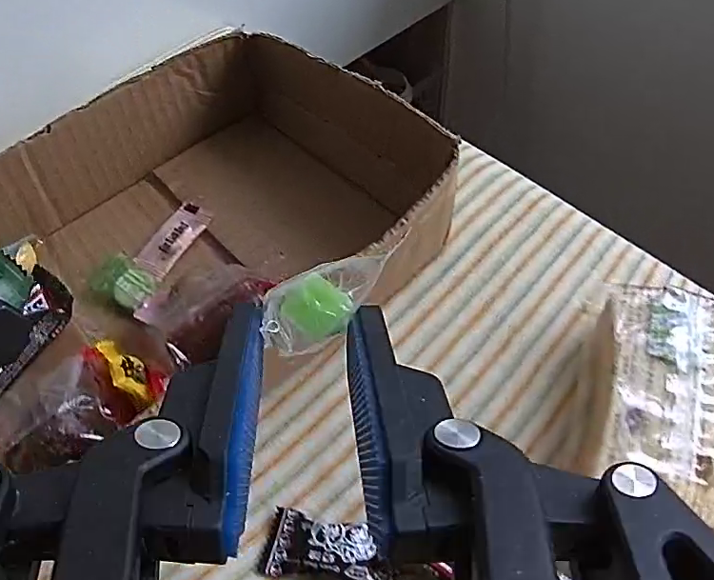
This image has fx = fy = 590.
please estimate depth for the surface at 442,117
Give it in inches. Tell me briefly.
The depth of the surface at 442,117 is 34.6 in.
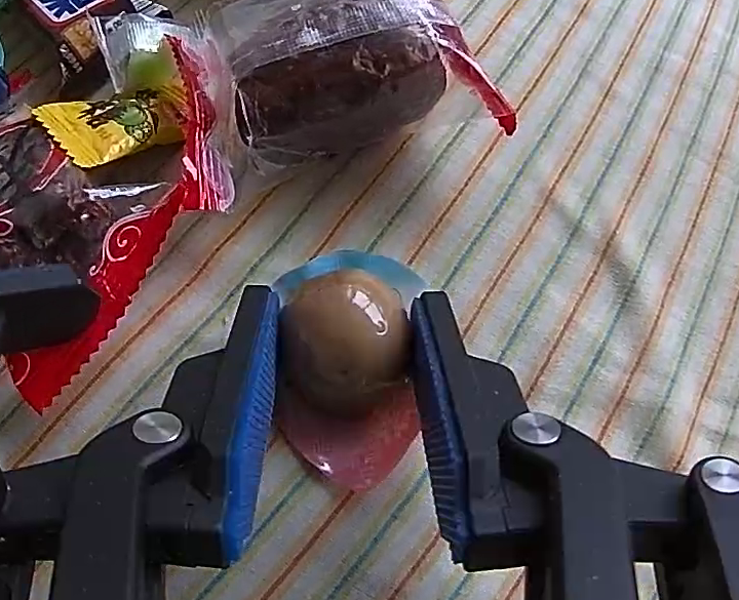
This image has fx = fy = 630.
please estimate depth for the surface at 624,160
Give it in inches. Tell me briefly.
The depth of the surface at 624,160 is 6.0 in.
